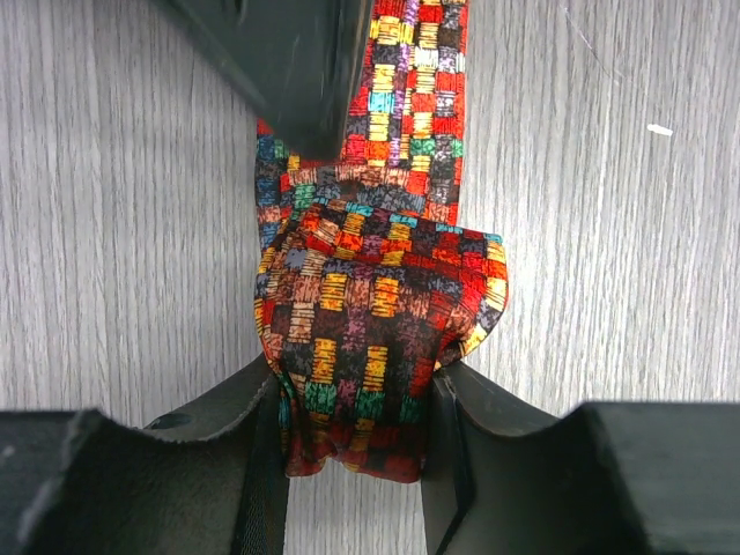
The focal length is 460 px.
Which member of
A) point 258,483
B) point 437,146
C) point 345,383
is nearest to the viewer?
point 258,483

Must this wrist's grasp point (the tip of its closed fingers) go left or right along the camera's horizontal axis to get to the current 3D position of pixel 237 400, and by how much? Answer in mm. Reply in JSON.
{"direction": "left", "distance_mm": 22}

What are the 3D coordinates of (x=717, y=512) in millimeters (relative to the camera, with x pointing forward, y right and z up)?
(31, 24, -16)

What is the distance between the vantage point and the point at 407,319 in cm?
9.9

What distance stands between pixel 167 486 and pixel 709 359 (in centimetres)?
18.2

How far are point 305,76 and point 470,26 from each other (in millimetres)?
84

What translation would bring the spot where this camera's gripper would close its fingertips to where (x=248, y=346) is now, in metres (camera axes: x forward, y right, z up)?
(0.005, -0.039, -0.004)

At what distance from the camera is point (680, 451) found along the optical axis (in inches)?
1.31

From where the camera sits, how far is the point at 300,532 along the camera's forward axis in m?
0.161

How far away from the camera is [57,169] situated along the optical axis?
148 mm

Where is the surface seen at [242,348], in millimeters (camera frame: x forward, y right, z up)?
(154, -44, -23)

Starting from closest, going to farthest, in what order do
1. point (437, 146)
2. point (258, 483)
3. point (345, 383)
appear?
point (258, 483) < point (345, 383) < point (437, 146)

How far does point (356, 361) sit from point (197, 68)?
0.370 ft

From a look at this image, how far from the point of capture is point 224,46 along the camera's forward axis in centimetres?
8.9

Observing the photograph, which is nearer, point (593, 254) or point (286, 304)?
point (286, 304)

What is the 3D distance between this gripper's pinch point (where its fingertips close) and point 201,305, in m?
0.055

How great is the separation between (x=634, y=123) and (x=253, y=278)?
0.139 meters

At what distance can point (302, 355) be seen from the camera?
0.097 metres

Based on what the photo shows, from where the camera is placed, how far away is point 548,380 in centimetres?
15.9

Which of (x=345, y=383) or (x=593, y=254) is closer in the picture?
(x=345, y=383)

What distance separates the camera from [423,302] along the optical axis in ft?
0.329

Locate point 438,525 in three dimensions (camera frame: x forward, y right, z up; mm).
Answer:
(94, 14, -51)

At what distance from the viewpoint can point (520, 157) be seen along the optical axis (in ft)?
0.501

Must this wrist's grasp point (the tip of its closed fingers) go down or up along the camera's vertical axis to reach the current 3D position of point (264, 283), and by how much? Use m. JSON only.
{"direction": "up", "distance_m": 0.017}

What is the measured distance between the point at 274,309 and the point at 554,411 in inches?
4.45

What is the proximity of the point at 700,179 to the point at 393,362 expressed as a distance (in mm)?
134
